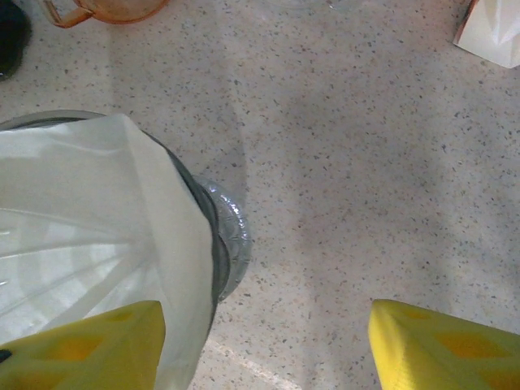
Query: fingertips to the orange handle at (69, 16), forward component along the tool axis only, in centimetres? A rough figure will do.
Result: 22 centimetres
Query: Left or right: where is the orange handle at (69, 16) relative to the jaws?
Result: Left
